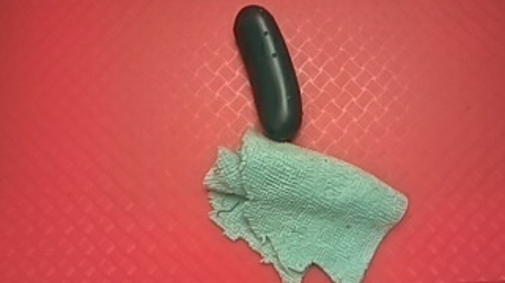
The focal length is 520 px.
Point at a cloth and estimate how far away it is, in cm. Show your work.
Position in the image: (305, 208)
Opposite edges: (216, 163), (372, 258)
Apparent span = sqrt((372 - 216)^2 + (258 - 163)^2) = 183 px
True span ≈ 9.6 cm
Distance = focal length * true span / apparent span = 520 * 9.6 / 183 = 27.3 cm
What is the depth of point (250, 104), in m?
0.287
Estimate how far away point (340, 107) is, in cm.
28.4
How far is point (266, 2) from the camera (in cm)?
29.0
